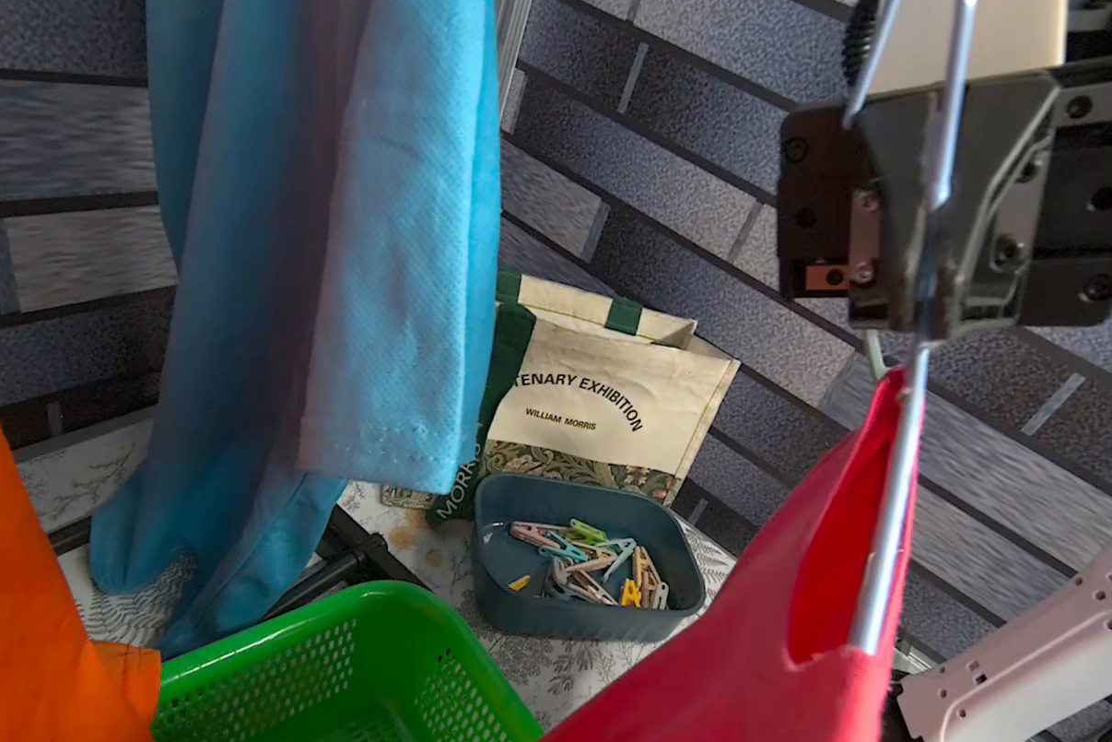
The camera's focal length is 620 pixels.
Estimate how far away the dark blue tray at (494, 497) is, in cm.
68.4
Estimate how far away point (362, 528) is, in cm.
58.7
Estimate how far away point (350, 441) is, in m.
0.17
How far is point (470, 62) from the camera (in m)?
0.16
